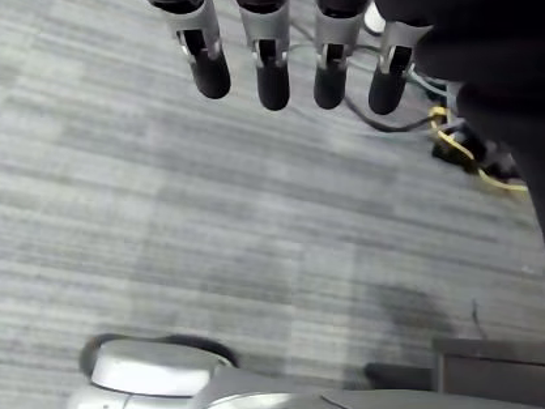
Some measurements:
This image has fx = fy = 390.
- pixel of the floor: [5, 194]
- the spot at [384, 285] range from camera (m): 0.689
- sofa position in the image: Can't see any sofa.
